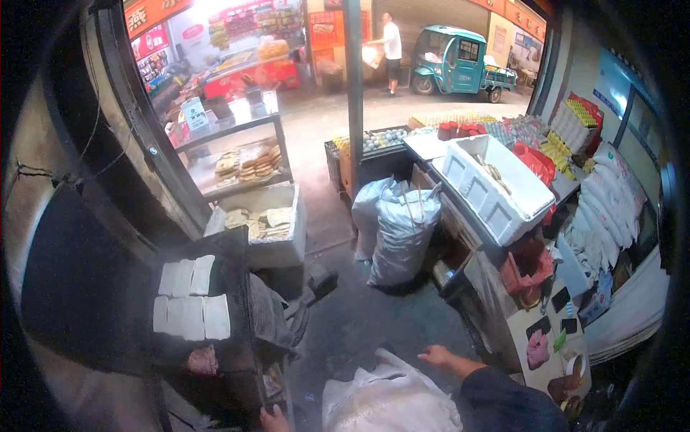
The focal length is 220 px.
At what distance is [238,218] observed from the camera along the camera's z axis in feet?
4.207

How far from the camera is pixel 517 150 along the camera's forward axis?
820mm

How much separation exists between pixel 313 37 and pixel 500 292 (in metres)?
3.866

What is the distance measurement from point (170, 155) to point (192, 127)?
0.233 meters

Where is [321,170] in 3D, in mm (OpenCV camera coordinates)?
(-187, -495, 2214)

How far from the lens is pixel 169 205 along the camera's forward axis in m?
0.820

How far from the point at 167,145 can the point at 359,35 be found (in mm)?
999

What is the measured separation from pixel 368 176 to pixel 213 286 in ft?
3.276

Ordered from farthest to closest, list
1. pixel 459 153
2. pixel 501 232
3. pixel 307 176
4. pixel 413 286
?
pixel 307 176, pixel 413 286, pixel 459 153, pixel 501 232

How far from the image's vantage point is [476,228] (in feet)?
2.751

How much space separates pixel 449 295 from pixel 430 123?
142.9cm

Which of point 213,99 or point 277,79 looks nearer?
point 213,99

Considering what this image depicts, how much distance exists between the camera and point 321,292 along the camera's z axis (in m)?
1.359

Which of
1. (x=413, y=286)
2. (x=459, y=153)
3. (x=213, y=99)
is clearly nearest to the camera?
(x=459, y=153)

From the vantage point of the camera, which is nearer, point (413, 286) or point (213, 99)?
point (213, 99)

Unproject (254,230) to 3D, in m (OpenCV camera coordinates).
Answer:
(-0.508, 0.067, 1.258)

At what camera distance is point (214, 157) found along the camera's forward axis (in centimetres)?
131.0

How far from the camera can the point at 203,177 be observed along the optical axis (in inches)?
46.85

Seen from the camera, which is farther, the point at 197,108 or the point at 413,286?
the point at 413,286

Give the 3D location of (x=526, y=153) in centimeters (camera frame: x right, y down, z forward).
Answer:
(95.6, -33.8, 78.5)

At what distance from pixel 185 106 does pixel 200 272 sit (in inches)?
33.86

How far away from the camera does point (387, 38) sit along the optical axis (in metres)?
2.410

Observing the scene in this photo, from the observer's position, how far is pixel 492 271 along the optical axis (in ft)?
2.556
